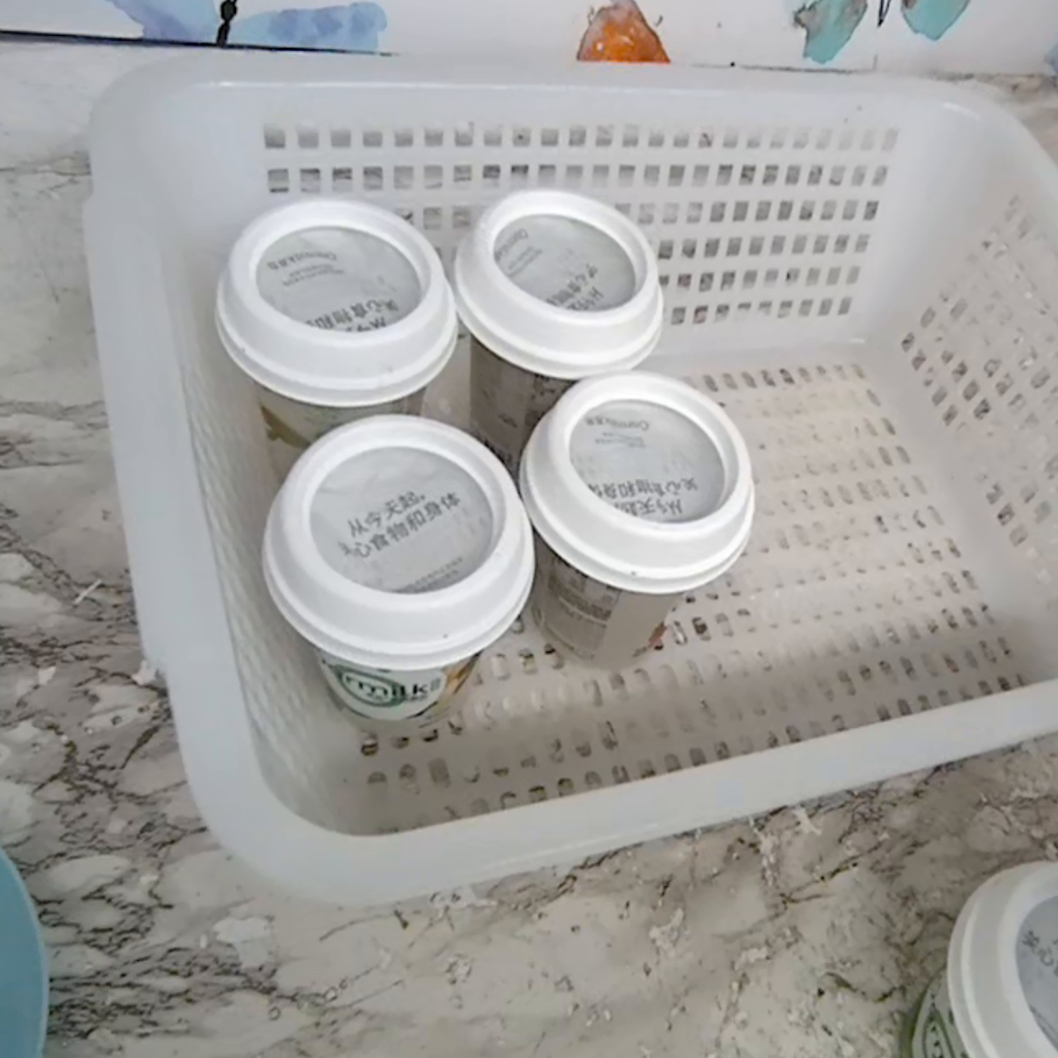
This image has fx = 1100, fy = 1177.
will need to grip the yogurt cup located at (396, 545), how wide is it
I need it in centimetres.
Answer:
6.7 centimetres
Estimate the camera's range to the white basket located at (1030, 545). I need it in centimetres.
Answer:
43.5 centimetres
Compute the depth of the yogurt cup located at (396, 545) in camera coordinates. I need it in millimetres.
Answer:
290 millimetres
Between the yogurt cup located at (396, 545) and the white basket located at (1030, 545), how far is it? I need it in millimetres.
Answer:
257 millimetres
